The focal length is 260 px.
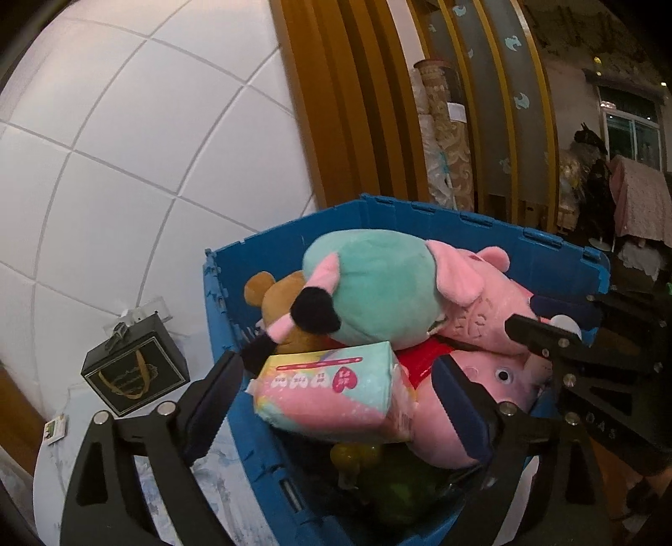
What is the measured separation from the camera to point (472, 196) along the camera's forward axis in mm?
1064

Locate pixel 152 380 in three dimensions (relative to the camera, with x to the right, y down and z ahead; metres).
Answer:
(-0.456, 0.245, 0.501)

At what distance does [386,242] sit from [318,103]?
716 mm

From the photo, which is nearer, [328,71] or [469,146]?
[328,71]

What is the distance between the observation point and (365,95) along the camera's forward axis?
687 millimetres

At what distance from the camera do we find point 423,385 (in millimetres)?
165

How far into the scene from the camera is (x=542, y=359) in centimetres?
12.4

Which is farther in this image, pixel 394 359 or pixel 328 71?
pixel 328 71

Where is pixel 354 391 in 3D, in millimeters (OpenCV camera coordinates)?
(10, 51, 116)

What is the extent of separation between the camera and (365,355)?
0.416 ft

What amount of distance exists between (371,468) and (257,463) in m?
0.142

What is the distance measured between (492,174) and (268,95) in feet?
3.665

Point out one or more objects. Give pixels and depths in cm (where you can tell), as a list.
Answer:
- small card [55, 429]
- teal dress [378, 290]: 15.1 cm
- brown bear [273, 294]: 26.6 cm
- black gift bag [135, 370]: 46.5 cm
- blue plastic bin [420, 208]: 44.9 cm

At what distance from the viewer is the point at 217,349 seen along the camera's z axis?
0.226m

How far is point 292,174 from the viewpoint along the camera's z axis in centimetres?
79.6

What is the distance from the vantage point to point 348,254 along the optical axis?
0.158m

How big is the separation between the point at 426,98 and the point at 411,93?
0.161 meters

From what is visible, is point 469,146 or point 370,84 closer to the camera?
point 370,84
